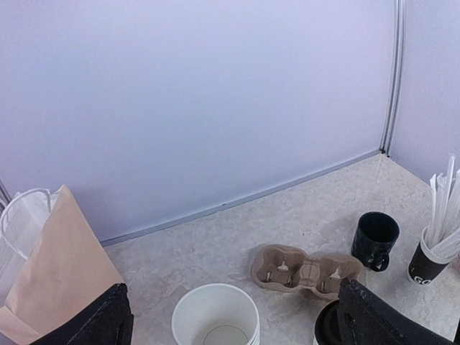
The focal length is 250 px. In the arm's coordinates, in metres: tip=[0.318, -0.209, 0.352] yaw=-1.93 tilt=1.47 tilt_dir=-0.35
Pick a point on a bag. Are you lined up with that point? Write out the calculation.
Bag: at (56, 269)
Going straight down, the gripper lands: below the image
Offset right in the image ≈ -0.232 m
Offset up in the image ≈ 0.098 m
Image right, in the arm's axes = (cos(yaw), sin(yaw)) = (cos(-1.93), sin(-1.93)) = (-0.352, -0.936)
Image up, in the arm's axes = (-sin(yaw), cos(yaw)) = (0.936, -0.352)
Move = offset right · image right + offset up · image up = -0.232 · (-0.352, -0.936) + 0.098 · (0.936, -0.352) = (0.173, 0.183) m
New position = tip + move = (0.318, -0.209) + (0.173, 0.183) = (0.491, -0.026) m
Length of the move = √(0.173² + 0.183²) = 0.252 m
Lined up (within 0.02 m)? 0.252 ≥ 0.02, so no
